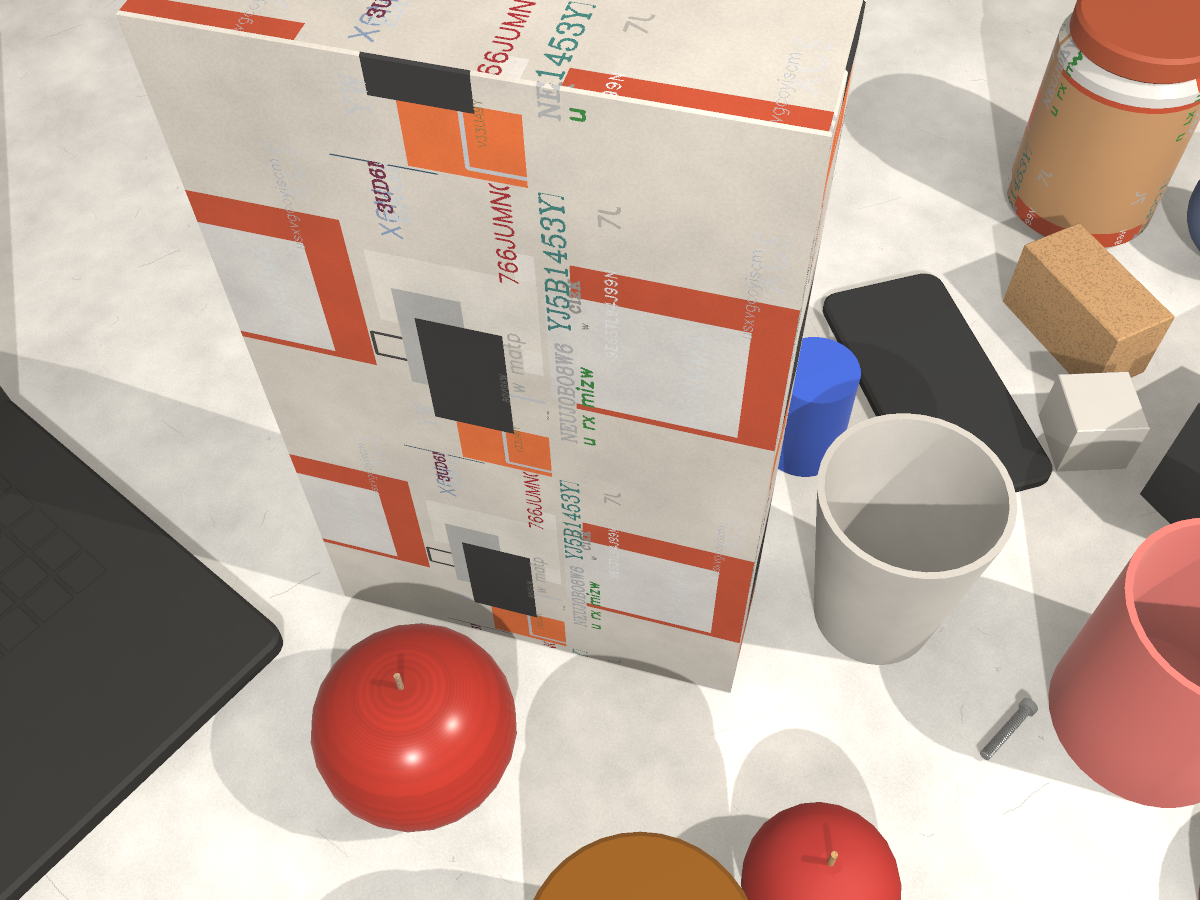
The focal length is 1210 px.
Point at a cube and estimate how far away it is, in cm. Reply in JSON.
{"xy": [1093, 421], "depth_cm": 58.4}
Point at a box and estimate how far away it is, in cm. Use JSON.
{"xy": [521, 287], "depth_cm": 35.7}
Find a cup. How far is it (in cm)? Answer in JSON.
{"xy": [904, 521], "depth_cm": 55.1}
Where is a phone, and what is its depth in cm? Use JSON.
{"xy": [933, 367], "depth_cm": 63.9}
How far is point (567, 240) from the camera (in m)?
0.335
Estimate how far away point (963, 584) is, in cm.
47.5
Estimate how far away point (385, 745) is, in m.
0.457
